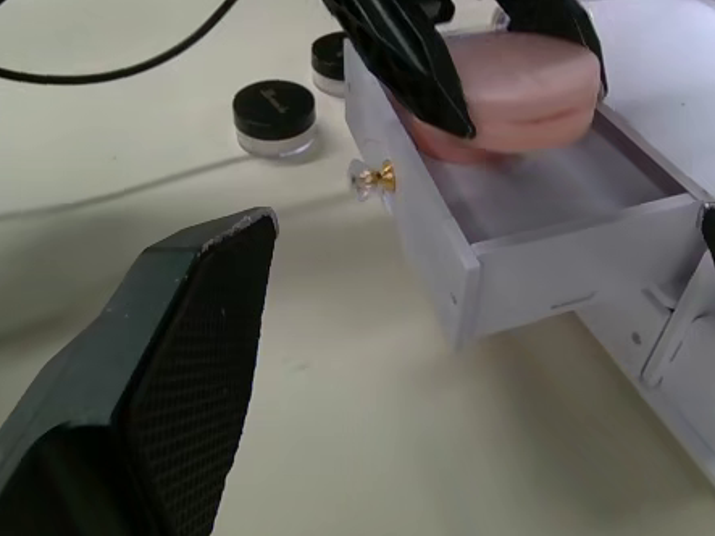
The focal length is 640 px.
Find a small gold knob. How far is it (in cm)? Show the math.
Location: (367, 181)
Edges: (350, 182), (394, 173)
Span in the image = √((394 - 350)² + (182 - 173)²) = 45 px
Real span ≈ 1.8 cm
Depth = focal length × real span / span in the image = 640 × 1.8 / 45 = 25.6 cm
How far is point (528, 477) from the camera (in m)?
0.273
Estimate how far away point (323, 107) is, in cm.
46.8
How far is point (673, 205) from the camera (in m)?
0.231
